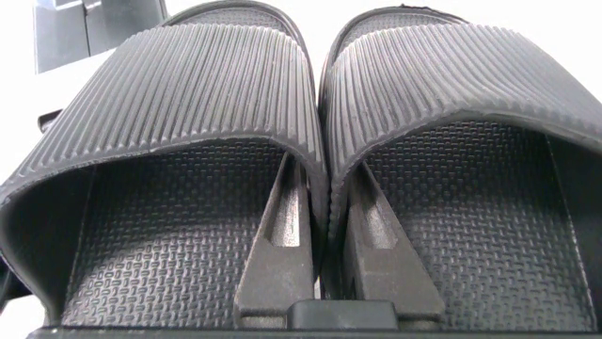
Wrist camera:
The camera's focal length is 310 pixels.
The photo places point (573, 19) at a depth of 12.4 inches.
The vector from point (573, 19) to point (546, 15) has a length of 0.9 inches.
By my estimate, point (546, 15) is 12.8 inches from the camera.
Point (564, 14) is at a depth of 12.6 inches.
